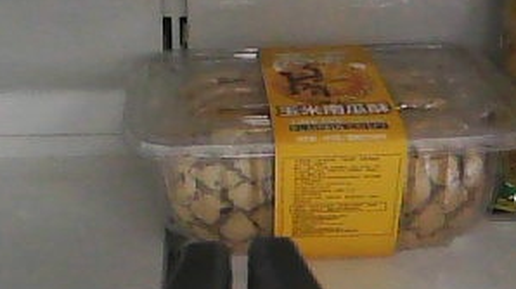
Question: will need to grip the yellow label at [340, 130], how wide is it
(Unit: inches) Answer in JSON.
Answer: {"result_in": 2.8}

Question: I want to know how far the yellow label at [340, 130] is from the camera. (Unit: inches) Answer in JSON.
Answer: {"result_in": 18.5}

